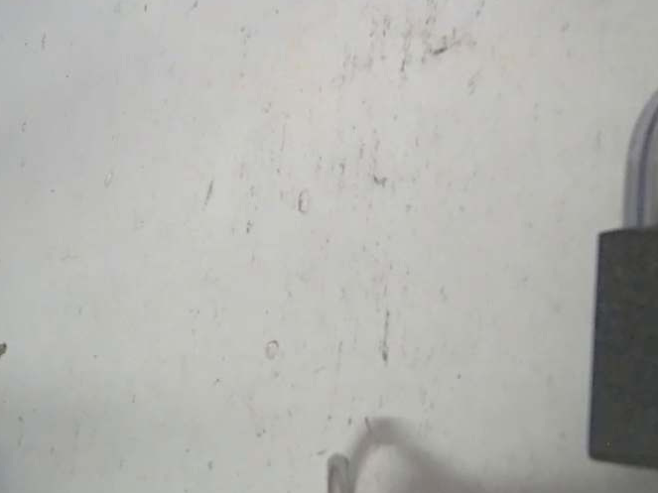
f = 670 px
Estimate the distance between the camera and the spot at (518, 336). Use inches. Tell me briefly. Estimated at 3.9 in.
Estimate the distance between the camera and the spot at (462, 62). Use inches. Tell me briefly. Estimated at 4.7 in.
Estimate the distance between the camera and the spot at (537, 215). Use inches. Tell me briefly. Estimated at 4.1 in.
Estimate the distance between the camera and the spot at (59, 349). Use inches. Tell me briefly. Estimated at 7.9 in.
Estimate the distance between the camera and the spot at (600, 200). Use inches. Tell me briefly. Estimated at 3.8 in.
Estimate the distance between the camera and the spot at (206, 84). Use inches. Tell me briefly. Estimated at 7.0 in.
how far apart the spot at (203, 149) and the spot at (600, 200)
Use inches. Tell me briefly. Best guess: 4.1 in.
